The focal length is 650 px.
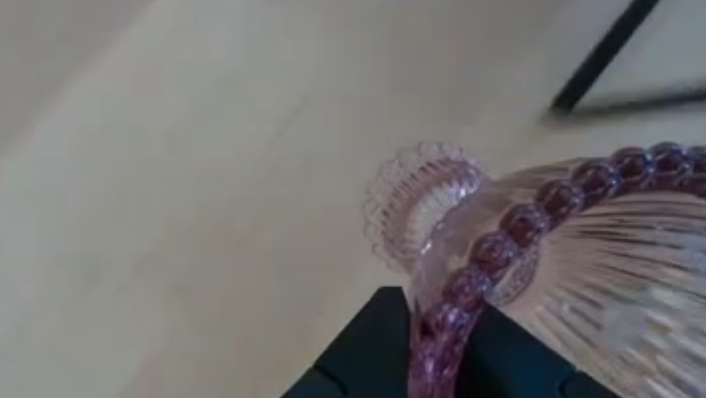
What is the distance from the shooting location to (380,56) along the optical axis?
0.299 meters

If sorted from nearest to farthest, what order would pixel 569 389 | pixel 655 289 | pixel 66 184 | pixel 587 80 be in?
pixel 569 389 < pixel 655 289 < pixel 66 184 < pixel 587 80

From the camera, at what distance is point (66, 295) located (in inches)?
10.26

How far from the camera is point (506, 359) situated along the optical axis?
77 mm

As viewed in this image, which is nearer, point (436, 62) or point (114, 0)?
point (114, 0)

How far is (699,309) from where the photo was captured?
0.392 ft

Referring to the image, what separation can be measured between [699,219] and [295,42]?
8.10 inches

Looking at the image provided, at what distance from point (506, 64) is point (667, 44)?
0.100m

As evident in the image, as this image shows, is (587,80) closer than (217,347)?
No

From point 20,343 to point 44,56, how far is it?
114 mm

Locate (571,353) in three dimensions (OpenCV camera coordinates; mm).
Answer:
(45, 32, 131)

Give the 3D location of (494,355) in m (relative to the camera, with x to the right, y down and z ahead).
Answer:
(0.017, 0.019, 0.078)

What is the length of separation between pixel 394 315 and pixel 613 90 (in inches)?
11.34

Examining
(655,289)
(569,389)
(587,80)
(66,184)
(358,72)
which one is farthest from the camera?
(587,80)

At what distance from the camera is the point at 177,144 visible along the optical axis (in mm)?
273

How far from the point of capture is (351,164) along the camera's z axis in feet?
0.970

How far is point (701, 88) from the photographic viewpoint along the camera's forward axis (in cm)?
35.3

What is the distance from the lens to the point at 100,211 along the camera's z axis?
0.866 ft

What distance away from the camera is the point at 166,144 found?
0.271 metres

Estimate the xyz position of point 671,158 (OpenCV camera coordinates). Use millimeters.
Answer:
(50, -6, 101)

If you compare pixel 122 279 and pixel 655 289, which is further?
pixel 122 279

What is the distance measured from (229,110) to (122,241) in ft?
0.233

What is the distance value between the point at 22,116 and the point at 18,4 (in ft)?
0.143
